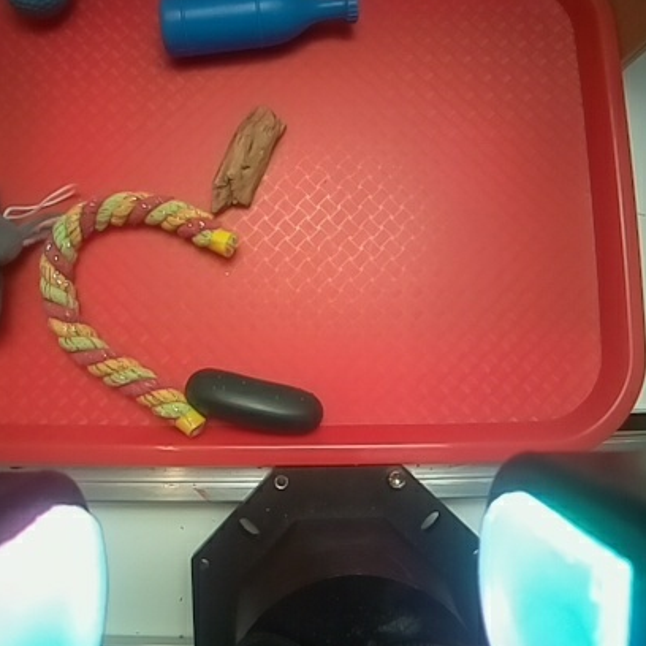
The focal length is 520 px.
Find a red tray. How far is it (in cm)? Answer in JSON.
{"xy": [475, 239], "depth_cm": 29.4}
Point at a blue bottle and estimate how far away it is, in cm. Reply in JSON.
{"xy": [246, 19], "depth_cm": 28.3}
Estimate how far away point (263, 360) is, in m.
0.29
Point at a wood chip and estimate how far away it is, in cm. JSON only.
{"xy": [247, 157], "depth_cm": 29.0}
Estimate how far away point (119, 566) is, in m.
0.28
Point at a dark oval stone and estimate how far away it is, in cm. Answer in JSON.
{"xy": [252, 399], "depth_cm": 26.1}
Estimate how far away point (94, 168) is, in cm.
30.0
